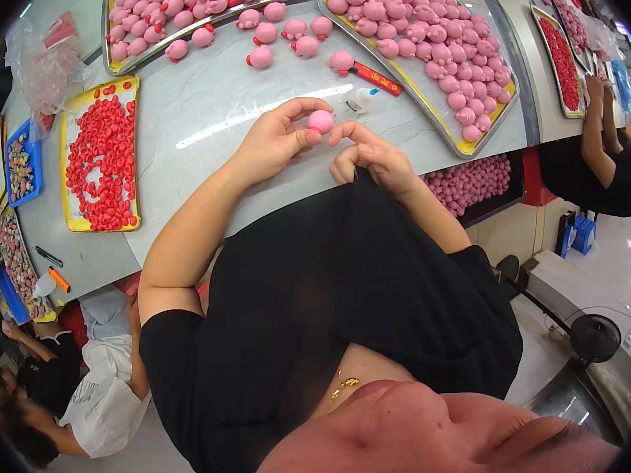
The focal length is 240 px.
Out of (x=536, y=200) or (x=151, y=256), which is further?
(x=536, y=200)

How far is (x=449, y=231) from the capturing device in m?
0.316

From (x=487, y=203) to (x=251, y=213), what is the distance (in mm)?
1005

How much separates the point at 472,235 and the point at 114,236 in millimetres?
1735

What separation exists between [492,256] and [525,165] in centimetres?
125.5

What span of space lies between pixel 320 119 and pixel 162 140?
228 millimetres

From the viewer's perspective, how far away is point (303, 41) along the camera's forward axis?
23.8 cm

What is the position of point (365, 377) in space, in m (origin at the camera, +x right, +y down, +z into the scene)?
(0.040, 0.112, 0.165)

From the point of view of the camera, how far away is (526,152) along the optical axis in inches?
28.35

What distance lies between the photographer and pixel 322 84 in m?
0.283

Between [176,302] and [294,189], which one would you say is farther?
[294,189]

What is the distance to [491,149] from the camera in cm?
35.0

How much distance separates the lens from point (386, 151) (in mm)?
231

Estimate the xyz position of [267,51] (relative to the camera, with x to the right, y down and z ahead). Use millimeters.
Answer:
(-61, -237, 238)

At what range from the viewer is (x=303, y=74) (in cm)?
27.4

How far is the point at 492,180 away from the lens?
0.832 meters

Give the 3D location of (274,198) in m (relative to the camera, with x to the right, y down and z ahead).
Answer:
(-0.054, -0.051, 0.316)

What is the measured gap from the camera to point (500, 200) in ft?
2.758

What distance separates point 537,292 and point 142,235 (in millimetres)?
2476

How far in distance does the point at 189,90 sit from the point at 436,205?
14.95 inches
